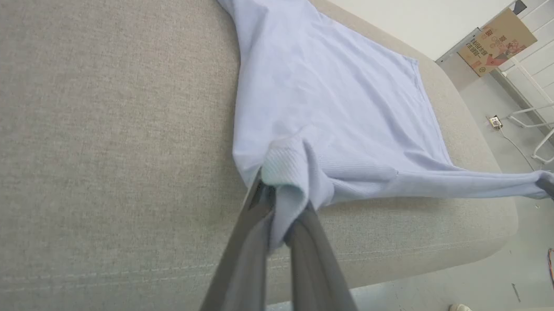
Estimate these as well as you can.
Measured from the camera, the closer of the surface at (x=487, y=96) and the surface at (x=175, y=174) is the surface at (x=175, y=174).
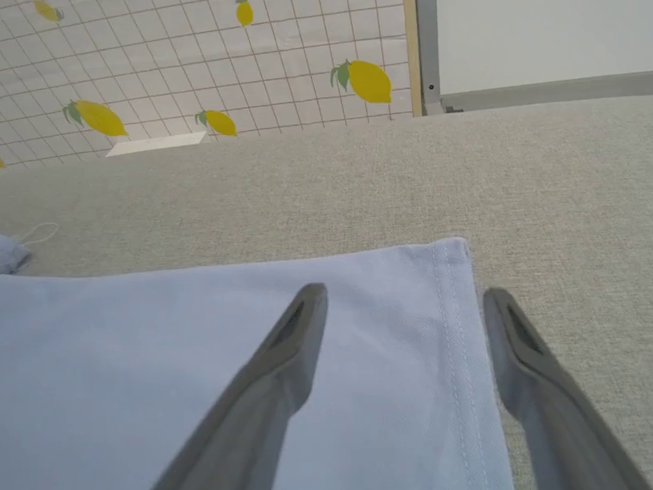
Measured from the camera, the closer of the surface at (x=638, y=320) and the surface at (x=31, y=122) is the surface at (x=638, y=320).
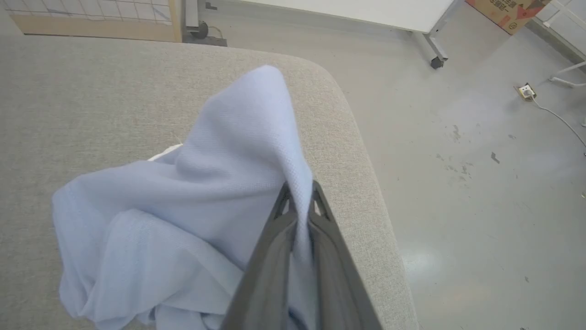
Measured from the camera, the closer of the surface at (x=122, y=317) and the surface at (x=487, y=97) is the surface at (x=122, y=317).
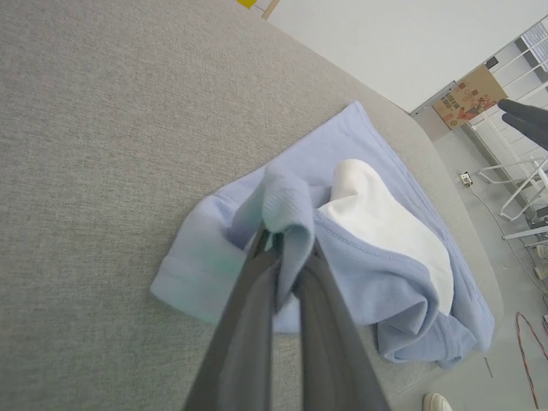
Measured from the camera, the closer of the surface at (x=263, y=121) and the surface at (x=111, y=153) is the surface at (x=111, y=153).
